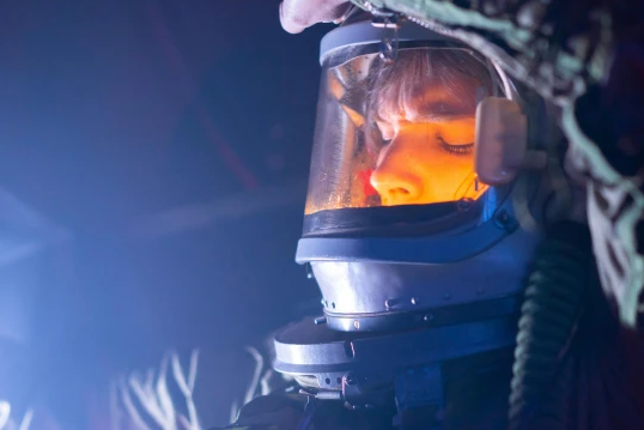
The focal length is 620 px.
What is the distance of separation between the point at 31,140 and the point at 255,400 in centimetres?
114

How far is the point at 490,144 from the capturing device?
70 centimetres

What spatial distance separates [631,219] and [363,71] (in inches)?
22.8

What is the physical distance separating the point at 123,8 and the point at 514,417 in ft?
5.19

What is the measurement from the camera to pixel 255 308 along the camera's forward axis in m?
1.70

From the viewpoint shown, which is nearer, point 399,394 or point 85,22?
point 399,394

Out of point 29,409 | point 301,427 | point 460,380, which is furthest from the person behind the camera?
point 29,409

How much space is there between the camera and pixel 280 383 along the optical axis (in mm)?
1389

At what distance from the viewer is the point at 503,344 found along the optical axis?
818mm

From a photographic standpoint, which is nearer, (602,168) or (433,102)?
(602,168)

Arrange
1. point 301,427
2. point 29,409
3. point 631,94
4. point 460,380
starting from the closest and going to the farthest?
point 631,94, point 460,380, point 301,427, point 29,409

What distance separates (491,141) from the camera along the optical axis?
0.70 meters

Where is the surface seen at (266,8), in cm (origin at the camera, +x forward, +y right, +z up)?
(165, -15, 55)

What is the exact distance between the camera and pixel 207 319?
1.75 metres

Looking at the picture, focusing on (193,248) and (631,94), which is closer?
(631,94)

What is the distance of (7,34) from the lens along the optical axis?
174 centimetres

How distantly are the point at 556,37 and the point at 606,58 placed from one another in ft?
0.18

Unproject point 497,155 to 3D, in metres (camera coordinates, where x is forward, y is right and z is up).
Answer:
(0.71, 0.20, 0.07)

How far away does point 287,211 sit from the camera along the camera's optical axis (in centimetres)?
176

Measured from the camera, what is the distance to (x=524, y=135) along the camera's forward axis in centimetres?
71

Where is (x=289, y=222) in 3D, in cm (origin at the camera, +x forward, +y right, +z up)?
(175, -9, -2)

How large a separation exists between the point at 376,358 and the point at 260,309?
0.89m
